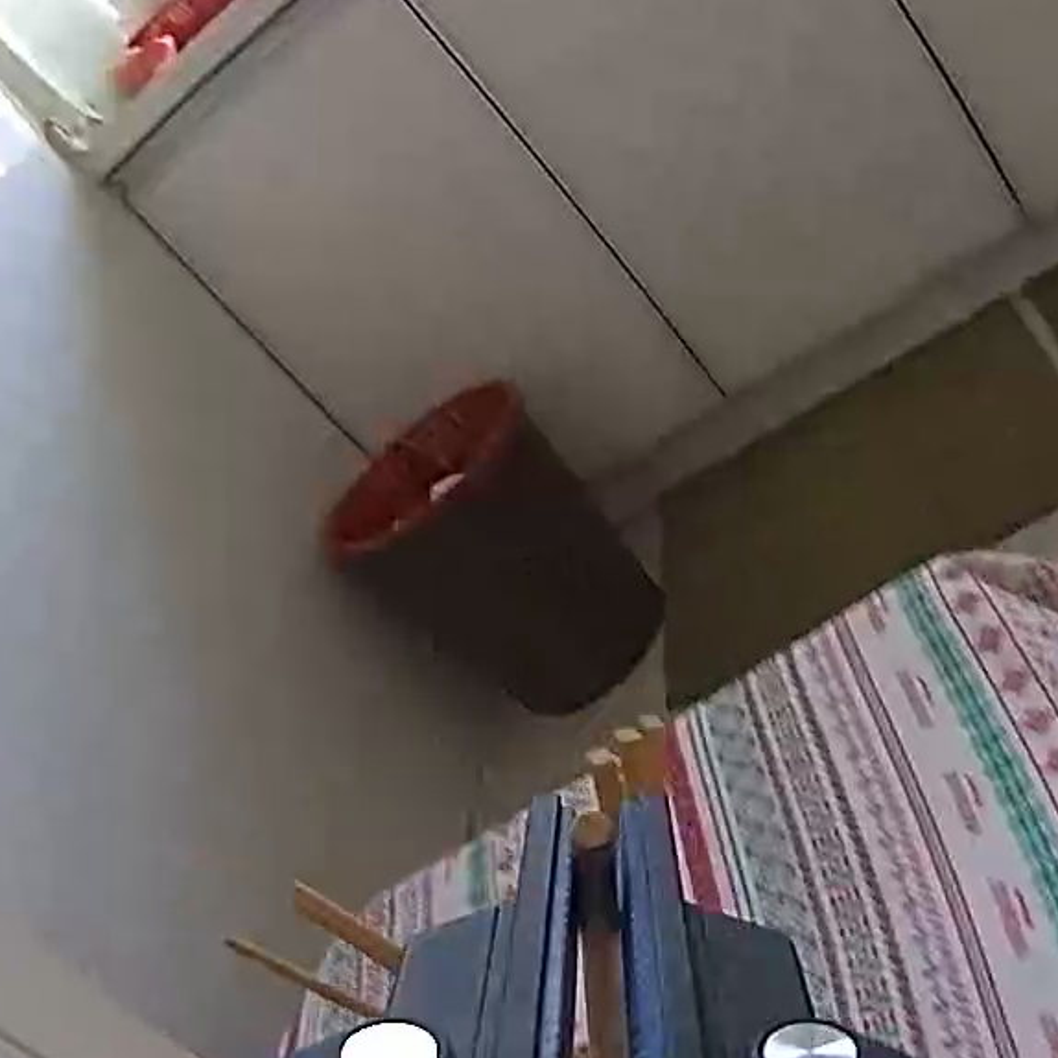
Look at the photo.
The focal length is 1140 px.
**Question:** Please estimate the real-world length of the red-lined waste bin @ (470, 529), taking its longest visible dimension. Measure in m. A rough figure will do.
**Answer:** It comes to about 0.37 m.

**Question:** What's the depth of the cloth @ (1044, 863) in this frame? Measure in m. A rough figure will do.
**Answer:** It's 0.45 m away.

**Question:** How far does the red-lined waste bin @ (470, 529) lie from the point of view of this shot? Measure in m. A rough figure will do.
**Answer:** Somewhere near 1.09 m.

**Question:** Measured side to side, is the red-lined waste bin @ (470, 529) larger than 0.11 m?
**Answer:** yes

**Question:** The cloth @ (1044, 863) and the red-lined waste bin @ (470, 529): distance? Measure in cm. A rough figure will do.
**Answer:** I'd say 73 cm.

